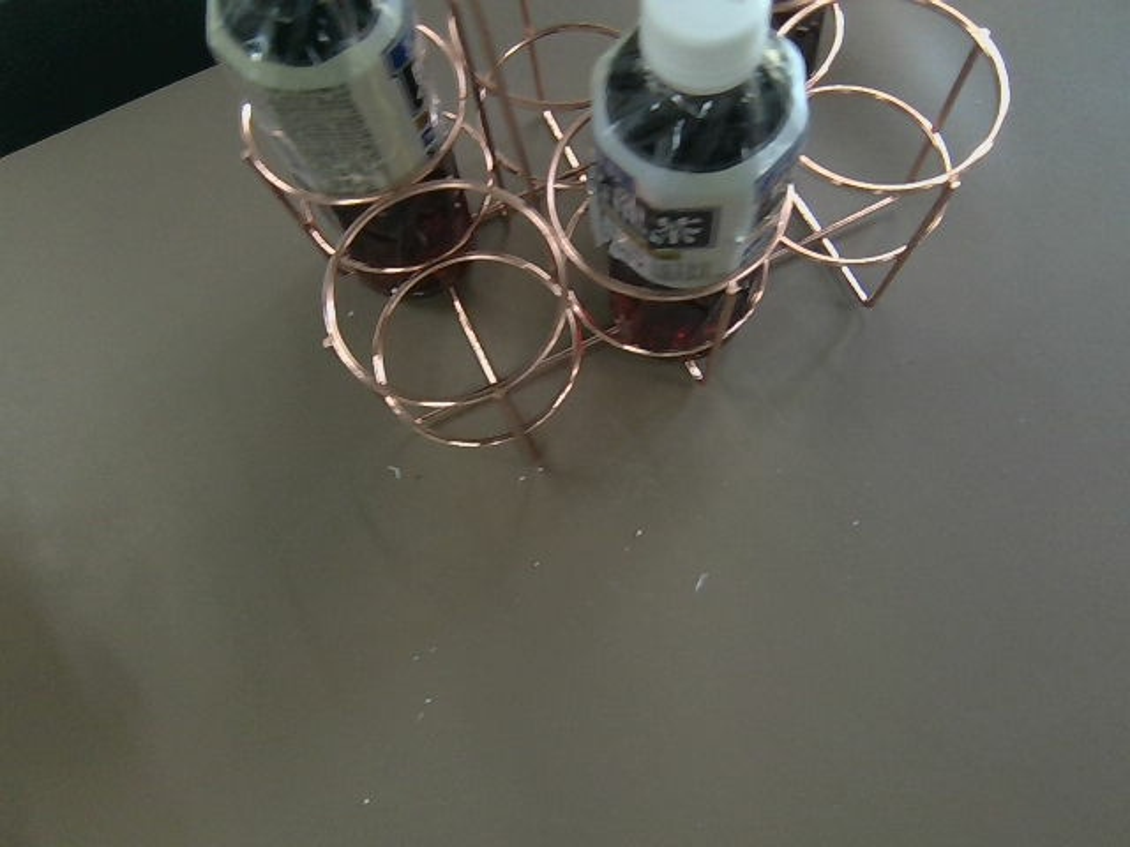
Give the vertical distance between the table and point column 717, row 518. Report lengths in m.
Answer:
It's 0.000 metres up.
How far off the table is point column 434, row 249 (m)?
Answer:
Its height is 0.051 metres.
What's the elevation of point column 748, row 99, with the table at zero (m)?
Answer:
It's 0.186 metres up.
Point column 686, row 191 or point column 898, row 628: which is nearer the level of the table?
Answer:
It's point column 898, row 628.
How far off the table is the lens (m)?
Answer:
The camera is at 0.375 metres.
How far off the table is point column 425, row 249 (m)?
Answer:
Its height is 0.055 metres.
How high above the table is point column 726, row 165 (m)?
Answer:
It's 0.176 metres up.
